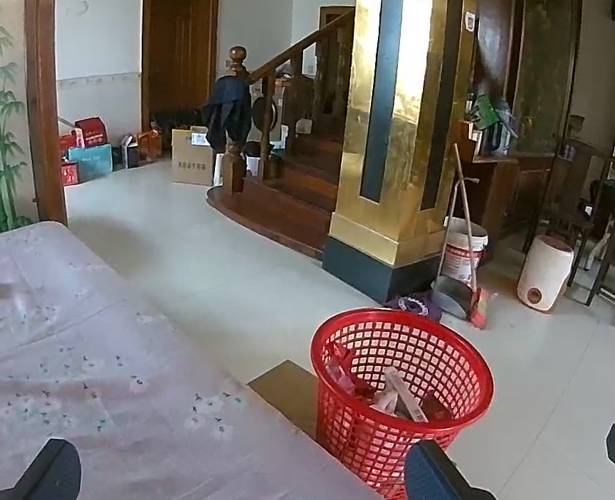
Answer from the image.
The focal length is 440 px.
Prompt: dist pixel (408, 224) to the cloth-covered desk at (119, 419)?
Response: 6.1 feet

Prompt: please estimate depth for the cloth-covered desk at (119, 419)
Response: 1.2 feet

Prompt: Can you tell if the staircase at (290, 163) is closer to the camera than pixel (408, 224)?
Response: no

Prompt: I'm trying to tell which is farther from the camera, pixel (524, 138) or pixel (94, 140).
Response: pixel (94, 140)

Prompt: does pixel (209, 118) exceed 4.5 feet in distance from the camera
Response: yes

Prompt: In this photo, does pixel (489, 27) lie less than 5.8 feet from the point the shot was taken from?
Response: no

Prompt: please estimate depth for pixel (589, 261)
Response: 9.8 feet

